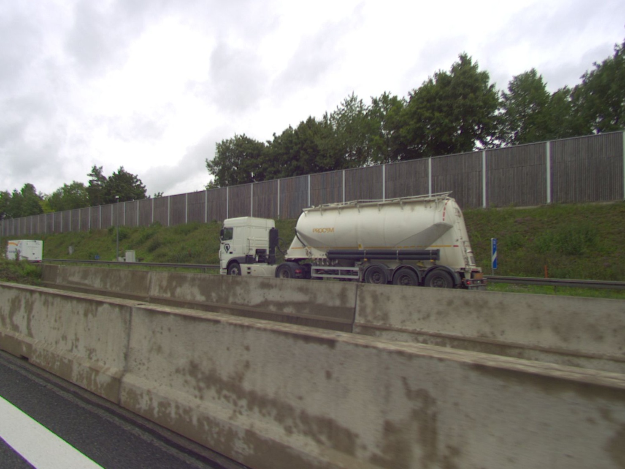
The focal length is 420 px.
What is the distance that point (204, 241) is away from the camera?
44.2m

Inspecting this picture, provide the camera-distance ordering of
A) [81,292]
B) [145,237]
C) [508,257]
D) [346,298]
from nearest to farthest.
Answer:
[346,298] < [81,292] < [508,257] < [145,237]

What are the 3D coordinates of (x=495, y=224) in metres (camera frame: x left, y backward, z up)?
(-6.34, -15.43, 0.32)

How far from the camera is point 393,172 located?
120 ft

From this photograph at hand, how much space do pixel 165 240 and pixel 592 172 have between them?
1590 inches

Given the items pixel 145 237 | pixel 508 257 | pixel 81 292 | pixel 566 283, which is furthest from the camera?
pixel 145 237

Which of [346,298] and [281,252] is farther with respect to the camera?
[281,252]

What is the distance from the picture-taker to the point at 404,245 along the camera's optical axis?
1732 centimetres

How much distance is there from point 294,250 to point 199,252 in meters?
21.7

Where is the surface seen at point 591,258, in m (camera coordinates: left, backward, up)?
(-14.35, -23.35, -1.19)

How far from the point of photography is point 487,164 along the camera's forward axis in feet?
106

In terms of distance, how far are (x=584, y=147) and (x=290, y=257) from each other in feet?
67.7

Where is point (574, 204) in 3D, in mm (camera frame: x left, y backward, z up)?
(-16418, -28409, 1836)

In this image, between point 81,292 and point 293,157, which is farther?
point 293,157

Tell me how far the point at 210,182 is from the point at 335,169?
20298 millimetres

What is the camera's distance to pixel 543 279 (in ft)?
64.9

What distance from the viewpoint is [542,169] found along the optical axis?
30.3 m

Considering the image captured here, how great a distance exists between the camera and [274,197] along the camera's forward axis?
4428cm

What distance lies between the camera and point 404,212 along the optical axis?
56.9 ft

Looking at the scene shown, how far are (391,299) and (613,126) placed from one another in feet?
95.1

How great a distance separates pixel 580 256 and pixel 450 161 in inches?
491

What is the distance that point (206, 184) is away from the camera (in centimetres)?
5646

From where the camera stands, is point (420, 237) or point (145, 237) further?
point (145, 237)
